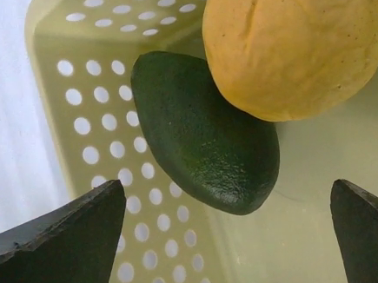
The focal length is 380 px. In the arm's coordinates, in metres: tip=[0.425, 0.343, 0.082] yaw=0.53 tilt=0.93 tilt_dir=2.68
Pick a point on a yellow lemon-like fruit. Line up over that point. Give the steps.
Yellow lemon-like fruit: pixel (302, 18)
Where the gripper would land: (247, 182)
Gap right in the image: about 0.035 m
Gap up in the image: about 0.060 m
Image right, in the arm's axes = (cos(yaw), sin(yaw)) = (cos(0.53), sin(0.53)) = (0.863, 0.506)
Image up, in the arm's axes = (-sin(yaw), cos(yaw)) = (-0.506, 0.863)
Move = gap right * image right + gap up * image up = 0.035 * (0.863, 0.506) + 0.060 * (-0.506, 0.863) = (0.000, 0.069) m
New position = tip + move = (0.425, 0.343) + (0.000, 0.069) = (0.425, 0.412) m
Distance to move = sqrt(0.000^2 + 0.069^2) = 0.069 m
Lined up to begin with (within 0.02 m)? 0.069 >= 0.02, so no
